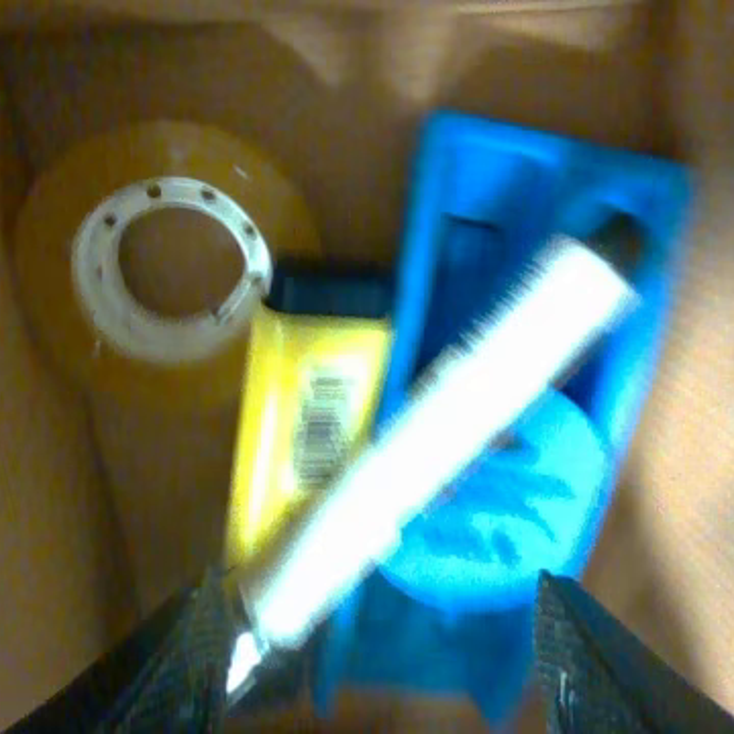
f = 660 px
Q: For a student exercise: find the displacement, in the gripper frame, from the fingertips to the tape roll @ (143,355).
A: 4.8 centimetres to the left, 1.8 centimetres up, 4.8 centimetres forward
Q: how much left or right till im lined up with the yellow highlighter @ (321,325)
A: 1.1 centimetres to the left
Q: How far is it, along the gripper's heading, from the fingertips to the yellow highlighter?
A: 3.4 centimetres
Q: Please tell me how far I should go up or down in the gripper's own frame to center on the yellow highlighter.
A: 3.0 centimetres up
